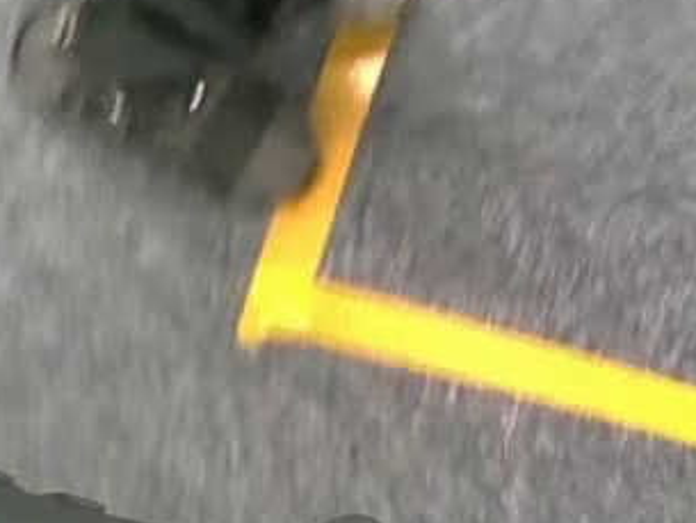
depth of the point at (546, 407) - 23.4 in
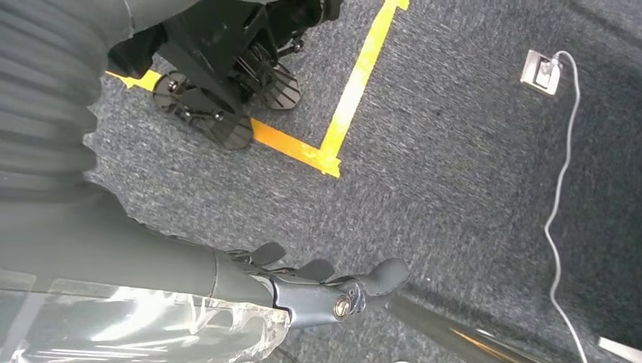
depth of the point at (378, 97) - 33.2 in
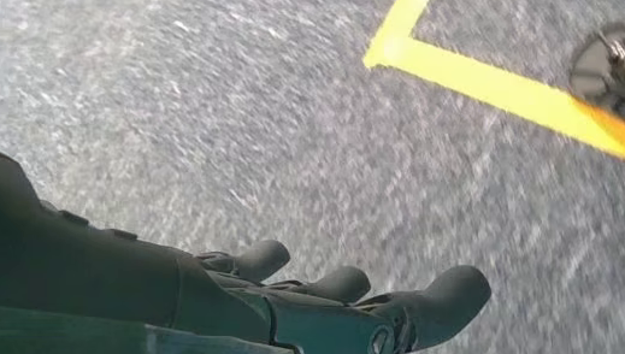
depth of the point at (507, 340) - 22.5 in
